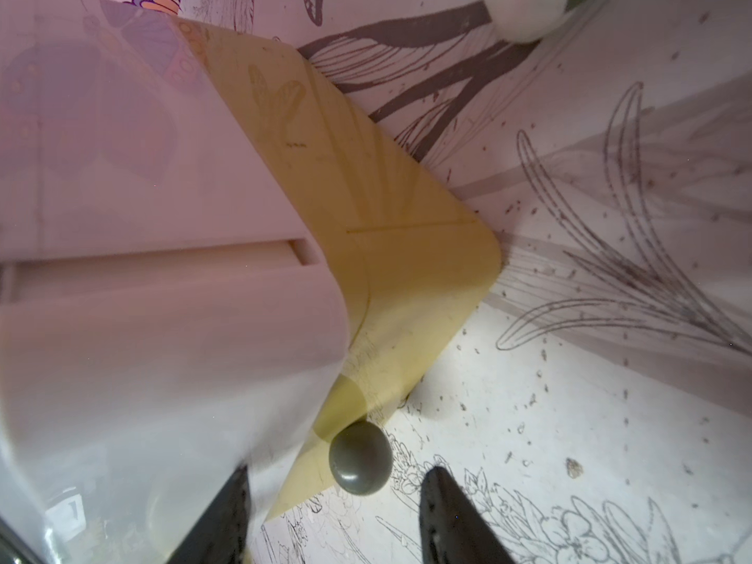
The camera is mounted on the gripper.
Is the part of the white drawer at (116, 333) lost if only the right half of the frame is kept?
yes
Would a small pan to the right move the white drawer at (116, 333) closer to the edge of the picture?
yes
